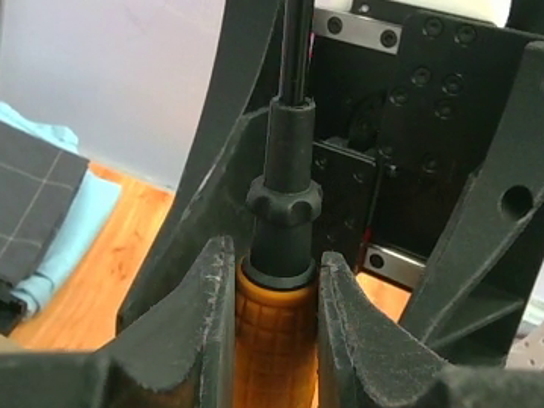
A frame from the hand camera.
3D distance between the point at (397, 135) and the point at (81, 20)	0.71 m
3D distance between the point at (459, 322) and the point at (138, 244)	0.66 m
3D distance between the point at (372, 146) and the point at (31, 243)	0.55 m
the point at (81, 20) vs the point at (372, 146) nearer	the point at (372, 146)
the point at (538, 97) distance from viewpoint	0.15 m
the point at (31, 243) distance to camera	0.65 m
